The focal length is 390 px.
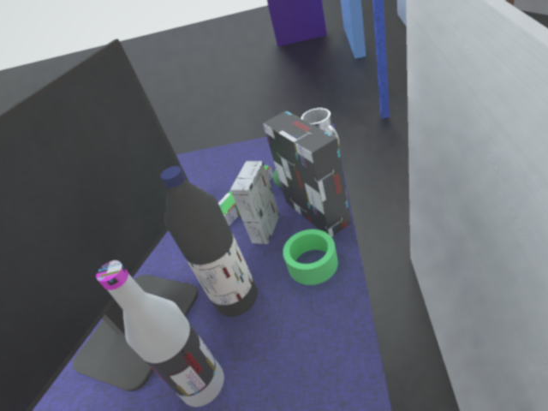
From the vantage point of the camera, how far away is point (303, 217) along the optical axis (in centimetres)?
89.0

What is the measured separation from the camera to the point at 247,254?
0.846 m

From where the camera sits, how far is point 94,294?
66.7cm

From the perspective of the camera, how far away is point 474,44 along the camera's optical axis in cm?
58.0

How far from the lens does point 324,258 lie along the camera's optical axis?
2.379ft

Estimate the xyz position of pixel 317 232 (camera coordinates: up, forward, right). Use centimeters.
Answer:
(-5.4, 77.8, 8.6)

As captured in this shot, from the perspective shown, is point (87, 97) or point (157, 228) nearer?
point (87, 97)

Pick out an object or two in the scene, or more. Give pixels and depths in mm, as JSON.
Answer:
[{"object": "box", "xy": [309, 171], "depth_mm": 729}, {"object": "bottle", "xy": [208, 244], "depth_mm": 613}]

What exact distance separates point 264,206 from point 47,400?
0.522 m

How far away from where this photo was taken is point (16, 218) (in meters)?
0.542

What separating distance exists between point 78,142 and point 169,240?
378 millimetres

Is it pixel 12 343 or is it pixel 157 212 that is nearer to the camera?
pixel 12 343

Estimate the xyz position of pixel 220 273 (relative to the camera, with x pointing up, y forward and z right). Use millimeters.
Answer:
(-114, 657, -89)

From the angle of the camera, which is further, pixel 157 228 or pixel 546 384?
pixel 157 228

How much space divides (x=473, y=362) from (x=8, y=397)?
0.899 metres

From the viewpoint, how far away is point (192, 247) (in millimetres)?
611

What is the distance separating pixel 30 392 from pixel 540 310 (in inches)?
28.51

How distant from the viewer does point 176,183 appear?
0.566 meters
